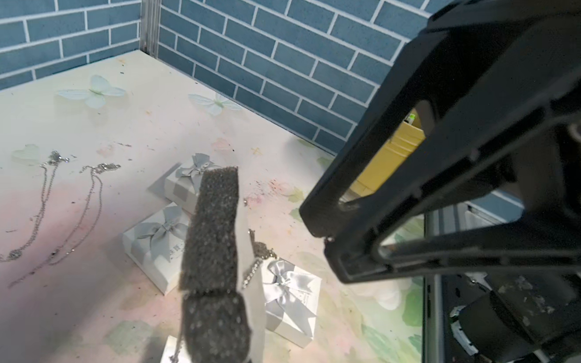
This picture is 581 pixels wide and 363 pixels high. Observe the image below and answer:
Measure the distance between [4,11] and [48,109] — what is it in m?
0.148

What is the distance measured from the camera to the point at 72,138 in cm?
38.2

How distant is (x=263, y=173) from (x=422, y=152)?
41.4 centimetres

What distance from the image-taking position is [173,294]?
0.987 feet

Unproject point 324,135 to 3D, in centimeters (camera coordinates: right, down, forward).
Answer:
(6.9, -9.5, 69.4)

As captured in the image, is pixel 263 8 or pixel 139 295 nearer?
pixel 139 295

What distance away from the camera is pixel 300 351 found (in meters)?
0.324

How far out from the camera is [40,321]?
0.754ft

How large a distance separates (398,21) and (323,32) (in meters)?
0.125

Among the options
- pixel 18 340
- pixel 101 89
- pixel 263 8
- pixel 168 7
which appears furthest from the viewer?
pixel 168 7

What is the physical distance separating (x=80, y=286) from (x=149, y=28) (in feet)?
1.971

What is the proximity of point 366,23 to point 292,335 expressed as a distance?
19.63 inches

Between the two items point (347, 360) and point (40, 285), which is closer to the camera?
point (40, 285)

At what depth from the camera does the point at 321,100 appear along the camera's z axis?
655 millimetres

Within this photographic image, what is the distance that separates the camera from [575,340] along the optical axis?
351mm

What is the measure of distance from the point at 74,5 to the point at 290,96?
454 mm

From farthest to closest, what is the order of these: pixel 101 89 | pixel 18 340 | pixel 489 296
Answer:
pixel 101 89 > pixel 489 296 > pixel 18 340

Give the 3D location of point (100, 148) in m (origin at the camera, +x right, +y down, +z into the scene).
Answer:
(-0.282, -0.046, 0.392)

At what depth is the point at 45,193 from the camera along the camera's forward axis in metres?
0.309

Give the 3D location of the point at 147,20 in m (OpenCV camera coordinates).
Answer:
(-0.337, -0.356, 0.641)

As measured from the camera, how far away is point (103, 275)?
0.919 ft

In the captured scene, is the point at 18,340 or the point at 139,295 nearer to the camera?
the point at 18,340

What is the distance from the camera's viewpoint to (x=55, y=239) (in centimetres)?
28.2
